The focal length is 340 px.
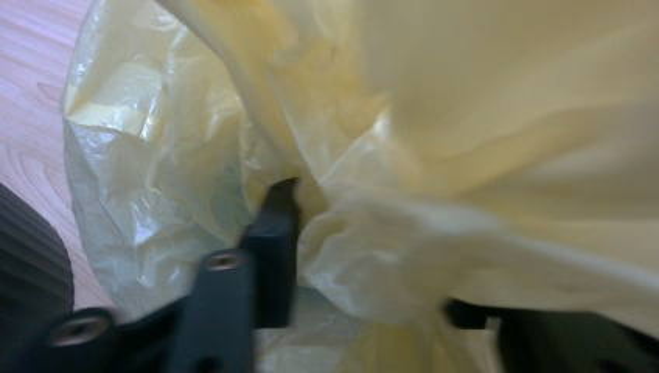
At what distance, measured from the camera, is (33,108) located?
0.25 m

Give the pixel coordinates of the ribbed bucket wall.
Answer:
[27,257]

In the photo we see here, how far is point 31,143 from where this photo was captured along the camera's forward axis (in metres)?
0.23

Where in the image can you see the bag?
[467,117]

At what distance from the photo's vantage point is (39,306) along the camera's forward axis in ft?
0.52

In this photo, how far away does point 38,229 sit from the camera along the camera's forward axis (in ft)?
0.61

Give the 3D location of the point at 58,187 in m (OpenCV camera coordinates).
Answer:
(-0.175, 0.001, 0.217)

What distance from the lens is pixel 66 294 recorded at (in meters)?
0.18

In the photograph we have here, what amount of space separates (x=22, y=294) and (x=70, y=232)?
0.06 meters

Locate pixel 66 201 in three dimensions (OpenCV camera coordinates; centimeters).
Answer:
(-16.6, 1.0, 21.2)

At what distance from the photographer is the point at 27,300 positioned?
0.501ft

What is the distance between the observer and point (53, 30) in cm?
30.2

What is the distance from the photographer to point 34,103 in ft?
0.84
